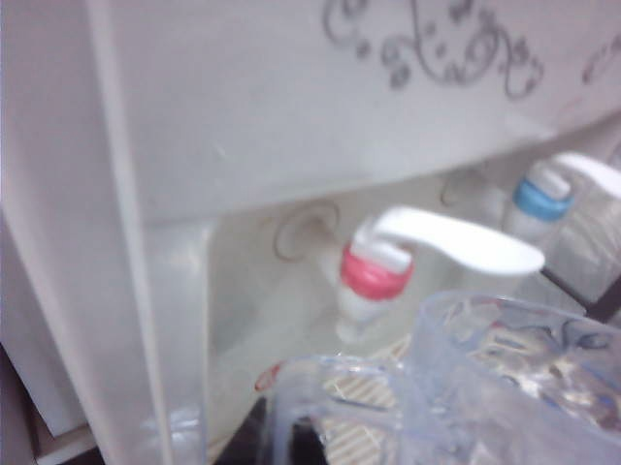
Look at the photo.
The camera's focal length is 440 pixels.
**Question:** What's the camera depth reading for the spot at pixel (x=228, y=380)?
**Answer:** ~9.4 inches

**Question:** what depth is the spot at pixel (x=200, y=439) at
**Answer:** ~6.8 inches

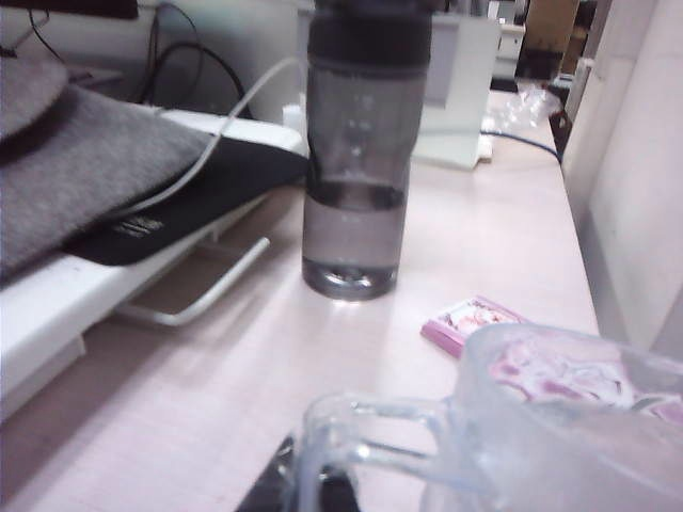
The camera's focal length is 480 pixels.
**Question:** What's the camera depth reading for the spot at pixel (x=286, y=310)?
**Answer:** ~12.4 inches

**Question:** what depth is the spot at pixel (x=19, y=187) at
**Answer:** ~10.7 inches

